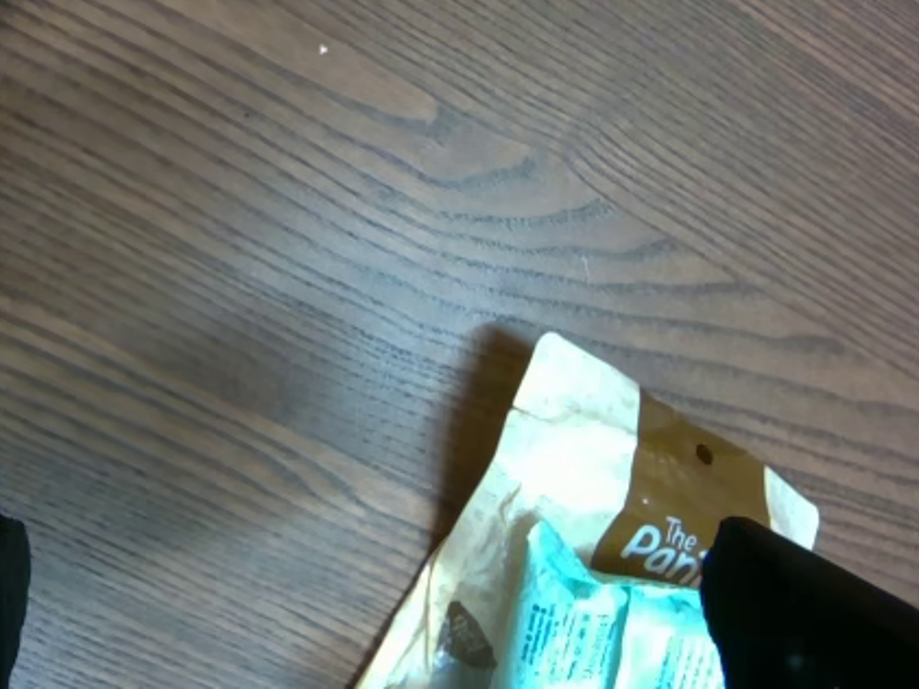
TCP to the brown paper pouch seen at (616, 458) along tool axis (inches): 4.1
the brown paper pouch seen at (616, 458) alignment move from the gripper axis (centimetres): right by 8.1 / down by 7.0
